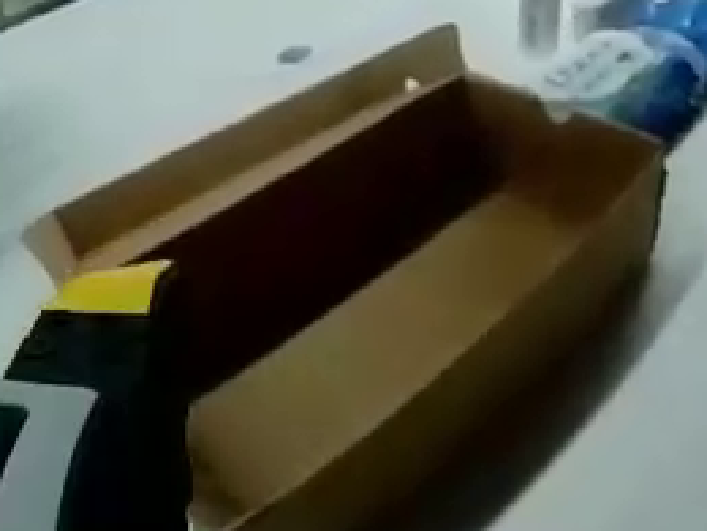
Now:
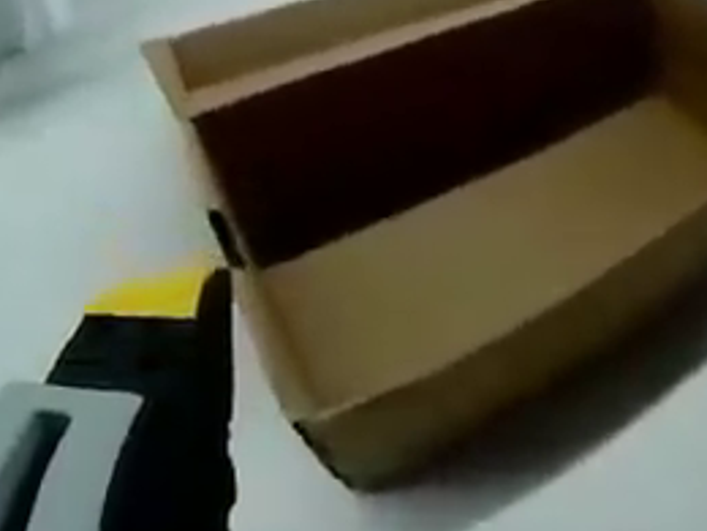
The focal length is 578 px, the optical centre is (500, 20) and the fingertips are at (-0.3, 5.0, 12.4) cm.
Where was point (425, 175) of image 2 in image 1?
[299, 305]
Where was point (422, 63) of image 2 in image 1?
[279, 201]
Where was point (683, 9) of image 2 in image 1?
[503, 108]
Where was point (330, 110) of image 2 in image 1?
[204, 259]
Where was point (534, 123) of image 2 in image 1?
[393, 234]
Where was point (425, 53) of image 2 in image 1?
[280, 191]
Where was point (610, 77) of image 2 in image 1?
[455, 178]
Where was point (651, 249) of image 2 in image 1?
[488, 339]
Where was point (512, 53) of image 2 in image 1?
[347, 182]
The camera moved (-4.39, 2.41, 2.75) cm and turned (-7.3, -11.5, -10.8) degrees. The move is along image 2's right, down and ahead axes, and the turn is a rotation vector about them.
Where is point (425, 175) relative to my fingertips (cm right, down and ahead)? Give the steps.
Same point in image 1: (299, 305)
Lens distortion: too large to triangulate
Estimated depth ≈ 31.1 cm
Right of the camera ≈ -4.2 cm
Down from the camera ≈ 8.6 cm
Offset = (right, down, depth) − fingertips = (-4.2, 8.6, 31.1) − (-0.3, 5.0, 12.4) = (-3.9, 3.6, 18.7) cm
Between the fingers? no
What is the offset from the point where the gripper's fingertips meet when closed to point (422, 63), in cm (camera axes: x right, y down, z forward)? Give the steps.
Same point in image 1: (279, 201)
Lens distortion: too large to triangulate
Estimated depth ≈ 28.9 cm
Right of the camera = (x − centre x) × depth / focal length = (422 − 500) × 28.9 / 578 = -3.9 cm
Down from the camera = (y − centre y) × depth / focal length = (63 − 20) × 28.9 / 578 = 2.1 cm
Offset = (right, down, depth) − fingertips = (-3.9, 2.1, 28.9) − (-0.3, 5.0, 12.4) = (-3.6, -2.9, 16.5) cm
Between the fingers? no
